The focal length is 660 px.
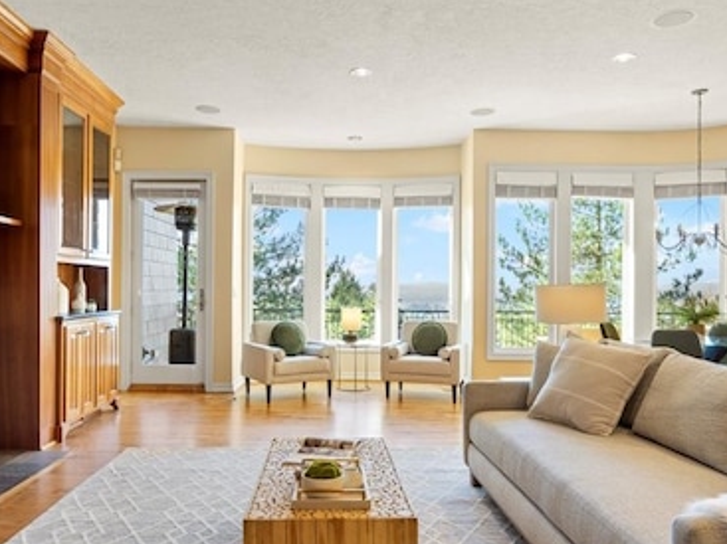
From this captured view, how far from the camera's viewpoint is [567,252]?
714 cm

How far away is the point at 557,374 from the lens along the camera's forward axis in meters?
3.29

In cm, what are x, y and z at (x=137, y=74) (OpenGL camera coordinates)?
(-176, 154, -513)

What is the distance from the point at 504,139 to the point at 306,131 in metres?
2.08

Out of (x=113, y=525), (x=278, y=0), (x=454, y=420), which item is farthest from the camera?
(x=454, y=420)

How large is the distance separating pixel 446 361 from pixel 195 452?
2.89 m

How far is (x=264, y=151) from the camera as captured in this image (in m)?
7.73

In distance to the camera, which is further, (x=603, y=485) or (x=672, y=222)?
(x=672, y=222)

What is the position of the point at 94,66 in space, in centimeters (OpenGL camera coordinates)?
(-203, 155, -494)

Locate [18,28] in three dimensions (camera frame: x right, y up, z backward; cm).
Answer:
(-217, 153, -414)

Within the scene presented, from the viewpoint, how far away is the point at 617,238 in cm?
722

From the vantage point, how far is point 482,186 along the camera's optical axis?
6989 millimetres

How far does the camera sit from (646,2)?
380cm

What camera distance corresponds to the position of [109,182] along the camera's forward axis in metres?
5.68

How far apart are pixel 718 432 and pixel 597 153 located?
5154mm

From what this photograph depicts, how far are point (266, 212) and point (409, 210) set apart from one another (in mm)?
1686

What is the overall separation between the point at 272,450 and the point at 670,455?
1680mm

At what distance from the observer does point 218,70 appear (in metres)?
5.00

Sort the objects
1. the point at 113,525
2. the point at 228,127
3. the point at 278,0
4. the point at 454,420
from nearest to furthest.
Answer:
the point at 113,525
the point at 278,0
the point at 454,420
the point at 228,127

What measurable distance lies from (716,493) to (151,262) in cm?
598

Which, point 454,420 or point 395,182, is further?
point 395,182

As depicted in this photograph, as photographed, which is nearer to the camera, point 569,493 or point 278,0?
point 569,493

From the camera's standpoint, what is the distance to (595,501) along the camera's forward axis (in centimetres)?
209
